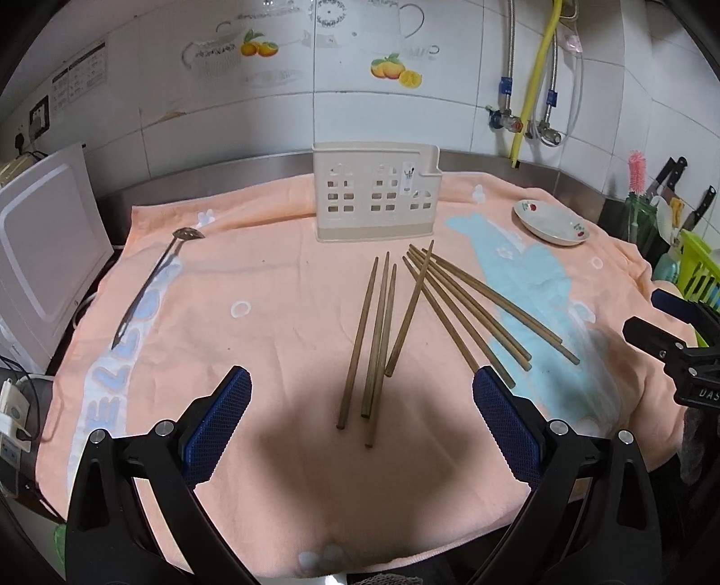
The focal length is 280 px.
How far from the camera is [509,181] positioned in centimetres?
55.8

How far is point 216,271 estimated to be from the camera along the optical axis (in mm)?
339

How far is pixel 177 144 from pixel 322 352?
455mm

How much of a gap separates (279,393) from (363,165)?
0.295m

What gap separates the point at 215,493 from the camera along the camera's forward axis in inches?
5.67

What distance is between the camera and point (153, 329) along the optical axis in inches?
10.15

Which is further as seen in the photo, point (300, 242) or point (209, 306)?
point (300, 242)

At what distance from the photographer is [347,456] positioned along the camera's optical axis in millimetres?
184

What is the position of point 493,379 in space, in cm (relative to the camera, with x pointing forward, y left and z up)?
(9.3, -5.0, -3.4)

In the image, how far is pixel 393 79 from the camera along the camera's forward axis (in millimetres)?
396

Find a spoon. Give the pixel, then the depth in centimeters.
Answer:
(138, 301), 28.0 centimeters

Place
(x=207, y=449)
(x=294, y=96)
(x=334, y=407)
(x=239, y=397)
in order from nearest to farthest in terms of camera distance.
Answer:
1. (x=207, y=449)
2. (x=239, y=397)
3. (x=334, y=407)
4. (x=294, y=96)

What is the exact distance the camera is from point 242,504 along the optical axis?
0.143 meters

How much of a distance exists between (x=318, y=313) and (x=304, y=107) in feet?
1.190

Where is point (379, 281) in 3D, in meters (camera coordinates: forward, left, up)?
(0.348, -0.021, 0.011)

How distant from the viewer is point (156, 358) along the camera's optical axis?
9.11 inches

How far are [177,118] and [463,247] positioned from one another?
1.810ft

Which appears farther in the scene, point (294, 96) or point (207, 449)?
point (294, 96)
